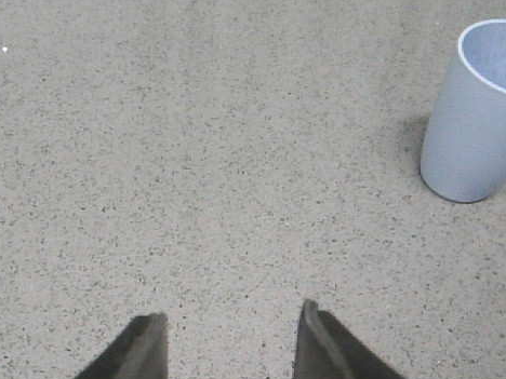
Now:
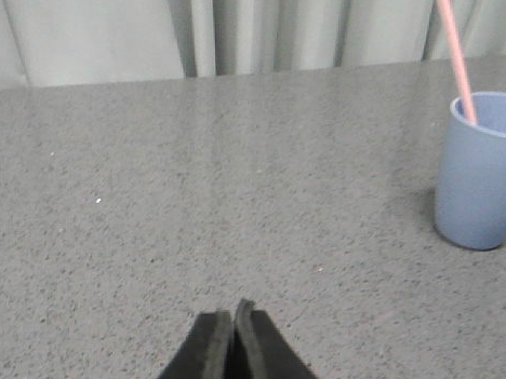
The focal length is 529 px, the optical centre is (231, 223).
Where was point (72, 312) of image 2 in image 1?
[14, 275]
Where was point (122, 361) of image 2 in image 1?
[66, 338]
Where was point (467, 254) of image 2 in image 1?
[448, 206]
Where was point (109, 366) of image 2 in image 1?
[52, 345]
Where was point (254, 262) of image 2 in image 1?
[216, 214]
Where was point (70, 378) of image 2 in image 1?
[10, 359]
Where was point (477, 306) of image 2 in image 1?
[448, 274]
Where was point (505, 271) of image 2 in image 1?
[485, 230]
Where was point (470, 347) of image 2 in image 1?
[433, 325]
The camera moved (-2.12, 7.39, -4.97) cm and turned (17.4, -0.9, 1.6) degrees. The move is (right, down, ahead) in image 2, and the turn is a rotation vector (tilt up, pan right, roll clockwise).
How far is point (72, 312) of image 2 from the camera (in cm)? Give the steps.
Same point in image 1: (14, 275)
Lens distortion: small
Corrected for the turn = (14, 275) rotated by (-17.4, 0.9, -1.6) degrees = (10, 453)
Parallax in y = 453 - 312 = 141 px
Pixels from centre = 453 - 223 = 230 px
Depth = (focal length * move down - pixels from centre * move ahead) / parallax = (529 * 7.39 - 230 * (-4.97)) / 141 = (3909.31 - (-1143.1)) / 141 = 5052.41 / 141 = 35.8 cm
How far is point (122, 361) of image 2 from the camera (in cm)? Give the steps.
Same point in image 1: (66, 338)
Lens distortion: small
Corrected for the turn = (66, 338) rotated by (-17.4, 0.9, -1.6) degrees = (61, 528)
Parallax in y = 528 - 361 = 167 px
Pixels from centre = 528 - 223 = 305 px
Depth = (focal length * move down - pixels from centre * move ahead) / parallax = (529 * 7.39 - 305 * (-4.97)) / 167 = (3909.31 - (-1515.85)) / 167 = 5425.16 / 167 = 32.5 cm
